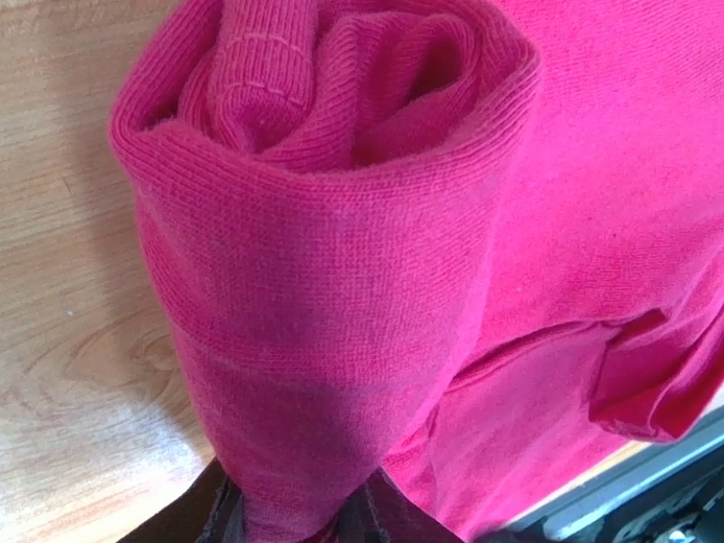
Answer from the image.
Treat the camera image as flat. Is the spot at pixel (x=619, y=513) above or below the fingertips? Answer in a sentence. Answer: In the camera image, the spot at pixel (x=619, y=513) is below the fingertips.
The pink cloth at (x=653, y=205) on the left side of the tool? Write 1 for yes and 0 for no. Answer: 0
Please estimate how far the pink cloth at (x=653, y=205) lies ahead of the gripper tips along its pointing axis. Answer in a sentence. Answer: Counting only the direction the gripper points, the pink cloth at (x=653, y=205) is ahead of the jaw tips by 58 mm.
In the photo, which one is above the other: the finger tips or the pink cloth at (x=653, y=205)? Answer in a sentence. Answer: In the photo, the pink cloth at (x=653, y=205) is above the finger tips.
